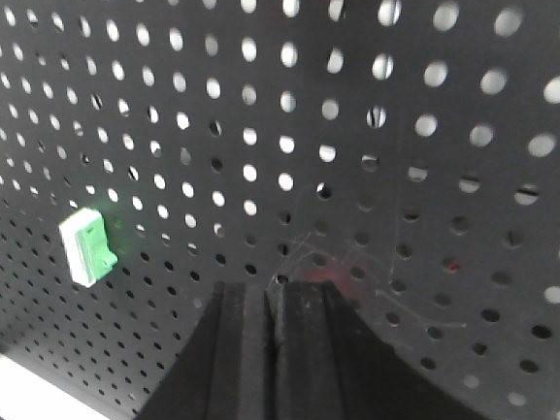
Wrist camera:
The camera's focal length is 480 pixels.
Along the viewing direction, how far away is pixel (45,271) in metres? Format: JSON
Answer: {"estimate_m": 0.329}
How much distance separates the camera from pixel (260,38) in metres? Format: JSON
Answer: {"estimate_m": 0.170}
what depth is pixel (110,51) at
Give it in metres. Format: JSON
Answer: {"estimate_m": 0.205}
